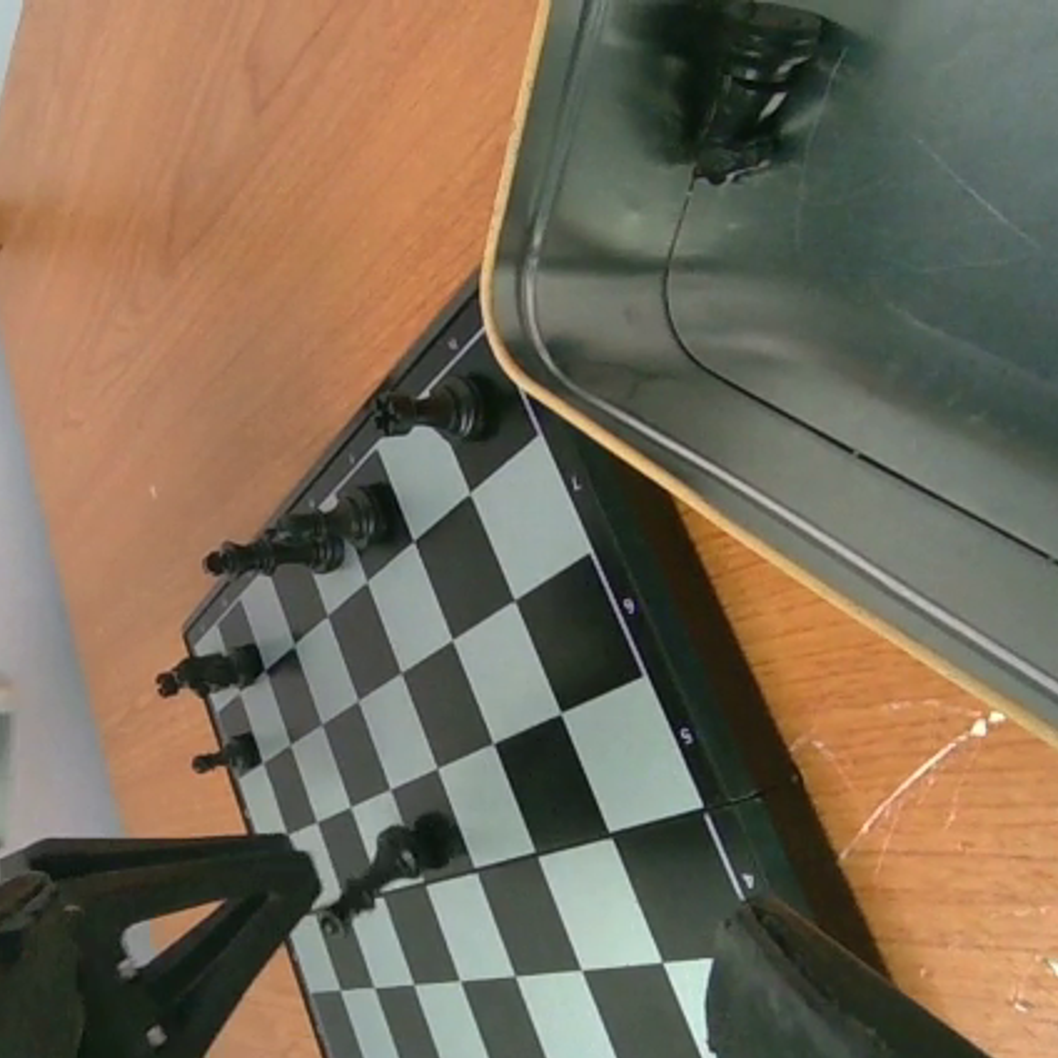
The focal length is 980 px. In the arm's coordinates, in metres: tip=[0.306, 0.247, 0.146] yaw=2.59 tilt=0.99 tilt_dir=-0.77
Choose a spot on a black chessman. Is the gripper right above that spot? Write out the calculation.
Black chessman: at (457, 405)
Spot straight below the gripper: (1048, 652)
Offset right in the image ~ -0.135 m
Offset up in the image ~ 0.031 m
Image right, in the arm's axes = (cos(yaw), sin(yaw)) = (cos(2.59), sin(2.59)) = (-0.852, 0.524)
Image up, in the arm's axes = (-sin(yaw), cos(yaw)) = (-0.524, -0.852)
Move = offset right * image right + offset up * image up = -0.135 * (-0.852, 0.524) + 0.031 * (-0.524, -0.852) = (0.099, -0.097) m
Goal = tip + move = (0.306, 0.247) + (0.099, -0.097) = (0.405, 0.150) m
Length of the move = sqrt(0.099**2 + (-0.097)**2) = 0.139 m
Lined up (within 0.02 m)? 0.139 >= 0.02, so no
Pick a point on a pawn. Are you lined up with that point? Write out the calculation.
Pawn: at (270, 550)
Spot straight below the gripper: (1048, 652)
Offset right in the image ~ -0.206 m
Offset up in the image ~ -0.019 m (measured parallel to the ground, though from here the point appears above the landing spot)
Image right, in the arm's axes = (cos(yaw), sin(yaw)) = (cos(2.59), sin(2.59)) = (-0.852, 0.524)
Image up, in the arm's axes = (-sin(yaw), cos(yaw)) = (-0.524, -0.852)
Move = offset right * image right + offset up * image up = -0.206 * (-0.852, 0.524) + (-0.019) * (-0.524, -0.852) = (0.185, -0.092) m
Goal = tip + move = (0.306, 0.247) + (0.185, -0.092) = (0.491, 0.155) m
Length of the move = sqrt(0.185**2 + (-0.092)**2) = 0.207 m
Lined up (within 0.02 m)? 0.207 >= 0.02, so no
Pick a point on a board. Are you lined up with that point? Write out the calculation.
Board: at (520, 667)
Spot straight below the gripper: (1048, 652)
Offset right in the image ~ -0.117 m
Offset up in the image ~ -0.037 m
Image right, in the arm's axes = (cos(yaw), sin(yaw)) = (cos(2.59), sin(2.59)) = (-0.852, 0.524)
Image up, in the arm's axes = (-sin(yaw), cos(yaw)) = (-0.524, -0.852)
Move = offset right * image right + offset up * image up = -0.117 * (-0.852, 0.524) + (-0.037) * (-0.524, -0.852) = (0.119, -0.030) m
Goal = tip + move = (0.306, 0.247) + (0.119, -0.030) = (0.425, 0.217) m
Length of the move = sqrt(0.119**2 + (-0.030)**2) = 0.123 m
Lined up (within 0.02 m)? 0.123 >= 0.02, so no
